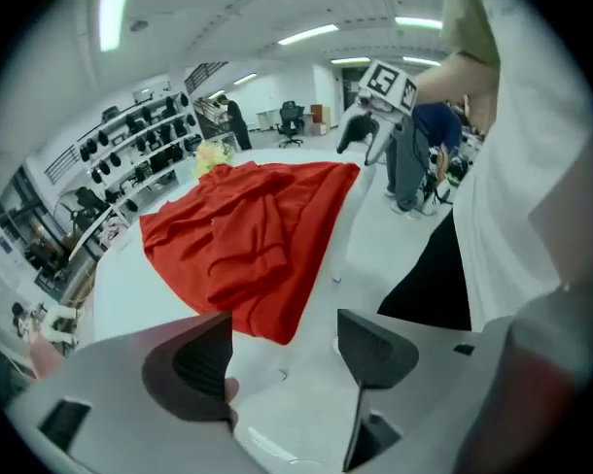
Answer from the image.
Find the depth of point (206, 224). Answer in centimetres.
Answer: 24.7cm.
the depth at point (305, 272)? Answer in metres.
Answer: 0.183m.
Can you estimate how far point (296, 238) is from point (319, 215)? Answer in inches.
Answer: 2.2in.
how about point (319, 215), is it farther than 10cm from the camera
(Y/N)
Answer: Y.
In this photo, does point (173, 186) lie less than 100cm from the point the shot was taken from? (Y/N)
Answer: N.
